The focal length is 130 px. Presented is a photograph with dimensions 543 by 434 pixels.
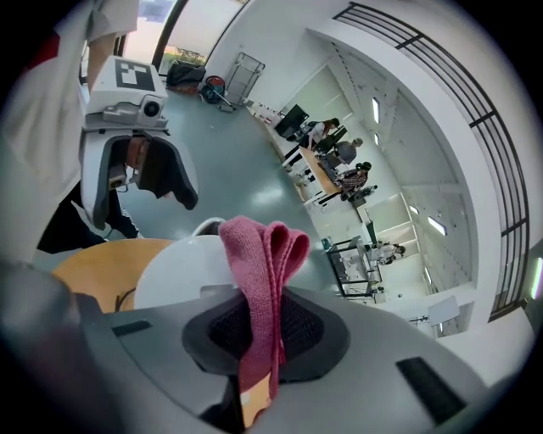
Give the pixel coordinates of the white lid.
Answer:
(182,271)

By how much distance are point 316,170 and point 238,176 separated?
140.3 cm

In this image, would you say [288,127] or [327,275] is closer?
[327,275]

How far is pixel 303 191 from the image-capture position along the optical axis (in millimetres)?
2619

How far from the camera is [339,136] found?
508.7 centimetres

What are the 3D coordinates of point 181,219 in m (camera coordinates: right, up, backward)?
(-0.771, 0.046, -1.023)

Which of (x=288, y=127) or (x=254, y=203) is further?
(x=288, y=127)

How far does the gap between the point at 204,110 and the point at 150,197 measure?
184.5 centimetres

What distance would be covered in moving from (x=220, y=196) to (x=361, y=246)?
92.31 inches

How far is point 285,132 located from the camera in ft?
11.854

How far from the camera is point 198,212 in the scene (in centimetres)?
113.7

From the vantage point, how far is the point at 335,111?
12.203ft

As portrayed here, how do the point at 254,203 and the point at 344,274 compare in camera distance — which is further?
the point at 344,274

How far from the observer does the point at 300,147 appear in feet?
7.105

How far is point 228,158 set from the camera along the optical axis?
160.9 cm

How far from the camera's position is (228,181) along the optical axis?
4.847ft

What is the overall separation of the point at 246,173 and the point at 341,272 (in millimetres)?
2435

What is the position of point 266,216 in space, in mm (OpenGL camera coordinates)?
(-20, 97, -1649)

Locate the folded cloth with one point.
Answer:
(264, 280)
